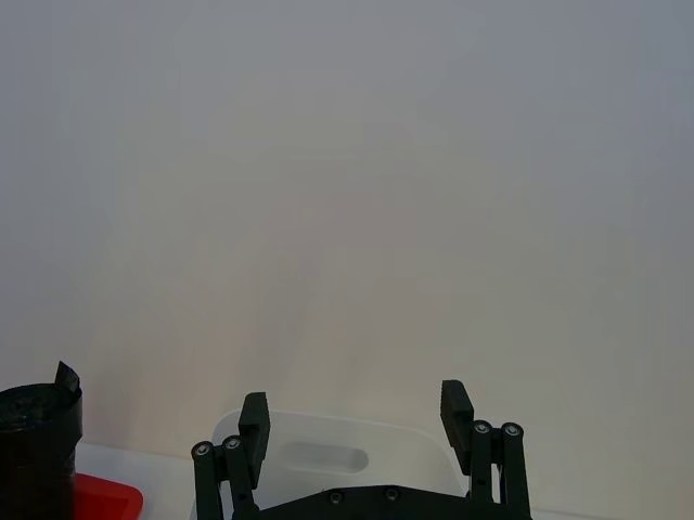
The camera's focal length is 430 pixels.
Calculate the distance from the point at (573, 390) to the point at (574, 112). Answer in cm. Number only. 26.3
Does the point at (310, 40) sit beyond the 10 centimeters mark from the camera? Yes
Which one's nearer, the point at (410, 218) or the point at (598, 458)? point at (410, 218)
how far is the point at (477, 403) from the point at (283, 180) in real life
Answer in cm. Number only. 28.3
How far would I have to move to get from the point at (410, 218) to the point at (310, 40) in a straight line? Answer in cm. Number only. 14.9
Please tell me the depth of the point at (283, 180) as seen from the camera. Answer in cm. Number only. 32.8
